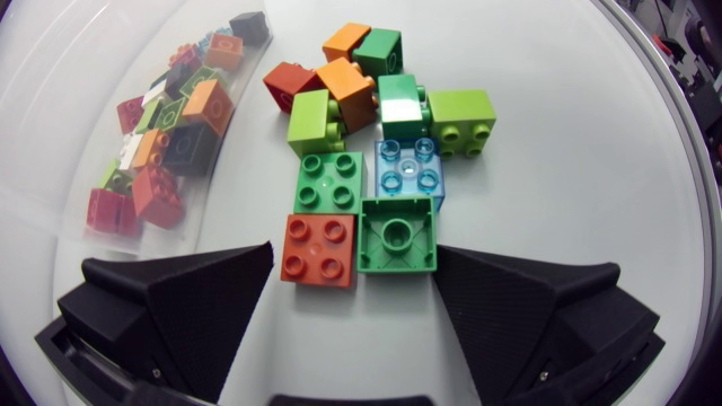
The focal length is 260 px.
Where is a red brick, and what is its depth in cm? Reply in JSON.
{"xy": [319, 247], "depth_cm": 10.6}
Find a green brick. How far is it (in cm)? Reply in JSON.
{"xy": [396, 235], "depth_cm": 10.6}
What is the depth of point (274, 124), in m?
0.165
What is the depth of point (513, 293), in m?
0.048
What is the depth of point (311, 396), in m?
0.094
